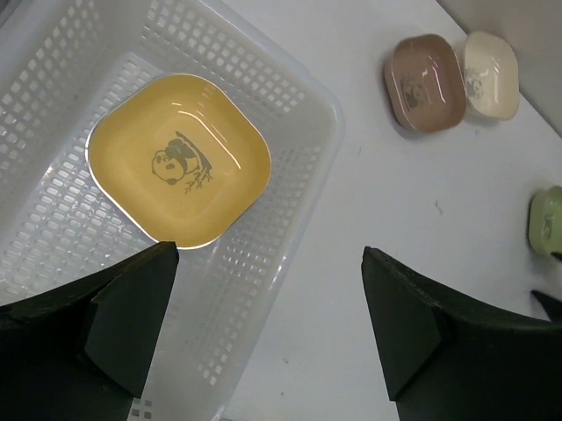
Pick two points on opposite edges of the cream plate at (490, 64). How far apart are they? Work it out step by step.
Physical size ≈ 15.1 cm
Edge pixels: (483, 31), (498, 120)
Size in the image = √((498 - 483)² + (120 - 31)²) = 90 px
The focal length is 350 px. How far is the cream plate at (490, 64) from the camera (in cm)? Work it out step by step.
Distance = focal length × physical size / size in the image = 350 × 15.1 / 90 = 58.7 cm
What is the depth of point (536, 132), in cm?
68.4
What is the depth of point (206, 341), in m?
0.332
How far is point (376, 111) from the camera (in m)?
0.503
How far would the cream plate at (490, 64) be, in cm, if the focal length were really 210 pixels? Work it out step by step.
Distance = focal length × physical size / size in the image = 210 × 15.1 / 90 = 35.2 cm
